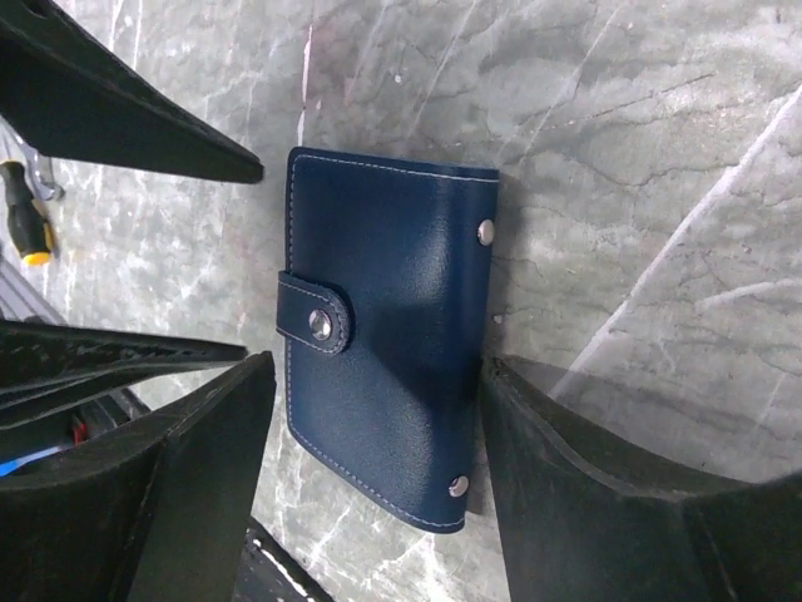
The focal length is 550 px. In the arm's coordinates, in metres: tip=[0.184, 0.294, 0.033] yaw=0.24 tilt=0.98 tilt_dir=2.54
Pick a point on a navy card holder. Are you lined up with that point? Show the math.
Navy card holder: pixel (384, 281)
Spot straight below the gripper: (392, 361)
Gap right in the picture: about -0.003 m
Gap up in the picture: about 0.022 m
Picture right, in the arm's axes = (cos(yaw), sin(yaw)) = (cos(0.24), sin(0.24)) = (0.971, 0.238)
Picture up, in the arm's axes = (-sin(yaw), cos(yaw)) = (-0.238, 0.971)
Move = gap right * picture right + gap up * picture up = -0.003 * (0.971, 0.238) + 0.022 * (-0.238, 0.971) = (-0.008, 0.021) m
Target = tip + move = (0.184, 0.294) + (-0.008, 0.021) = (0.176, 0.315) m
Distance to move = sqrt((-0.008)^2 + 0.021^2) = 0.022 m
Lined up (within 0.02 m)? 0.022 >= 0.02, so no
